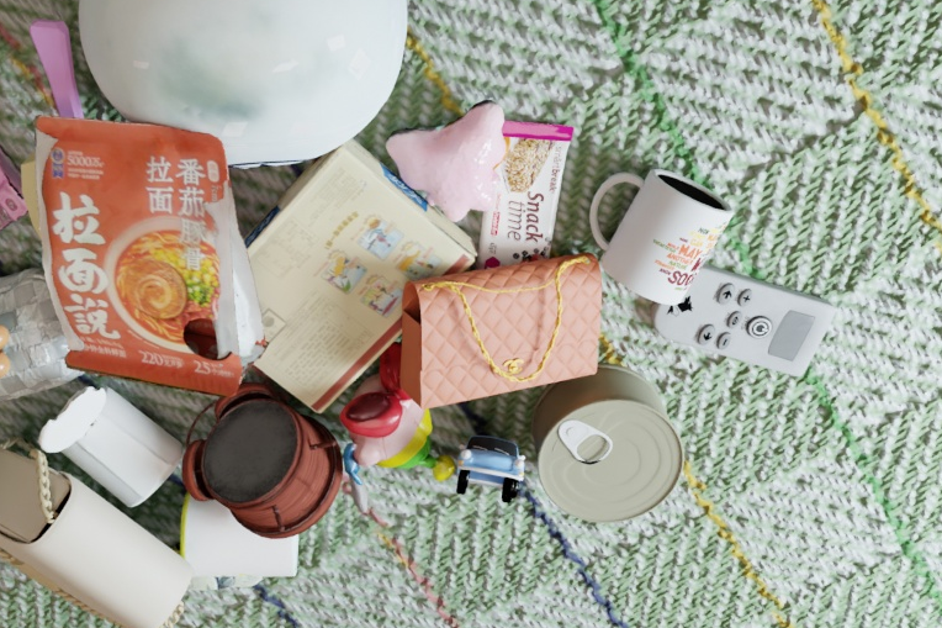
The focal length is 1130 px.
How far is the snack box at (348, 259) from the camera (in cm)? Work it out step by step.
Edges: (256, 368), (426, 200)
True size ≈ 20.8 cm
Apparent size = √((426 - 256)² + (368 - 200)²) = 239 px
Distance from the camera = focal length · true size / apparent size = 1130 · 20.8 / 239 = 98.3 cm
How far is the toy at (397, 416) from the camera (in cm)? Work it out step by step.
Edges: (384, 352), (443, 481)
True size ≈ 12.9 cm
Apparent size = √((443 - 384)² + (481 - 352)²) = 142 px
Distance from the camera = focal length · true size / apparent size = 1130 · 12.9 / 142 = 102.7 cm
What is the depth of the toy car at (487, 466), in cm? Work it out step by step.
Edges: (457, 468), (525, 468)
True size ≈ 6.1 cm
Apparent size = 525 - 457 = 68 px
Distance from the camera = focal length · true size / apparent size = 1130 · 6.1 / 68 = 101.4 cm
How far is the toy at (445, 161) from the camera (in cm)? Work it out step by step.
Edges: (388, 153), (503, 111)
True size ≈ 10.2 cm
Apparent size = √((503 - 388)² + (153 - 111)²) = 122 px
Distance from the camera = focal length · true size / apparent size = 1130 · 10.2 / 122 = 94.5 cm
